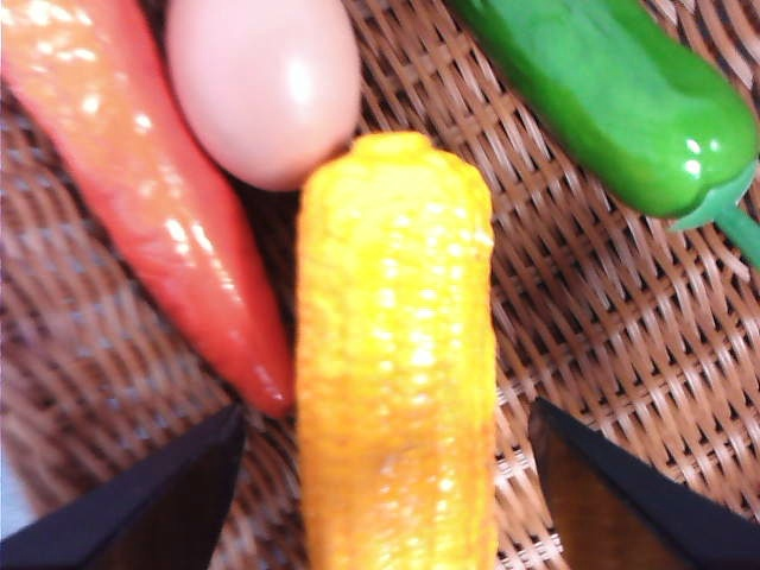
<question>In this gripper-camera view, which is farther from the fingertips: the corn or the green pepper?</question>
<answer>green pepper</answer>
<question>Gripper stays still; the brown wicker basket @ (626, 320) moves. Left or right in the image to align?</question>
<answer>left</answer>
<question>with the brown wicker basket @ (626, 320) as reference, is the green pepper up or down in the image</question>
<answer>up</answer>
